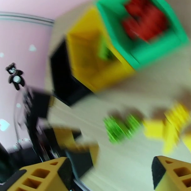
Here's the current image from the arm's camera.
Looking at the gripper, is the green bin located at x=155, y=50 off to its left or its right?
right

the depth at the green bin located at x=155, y=50? Answer in cm.
20.7

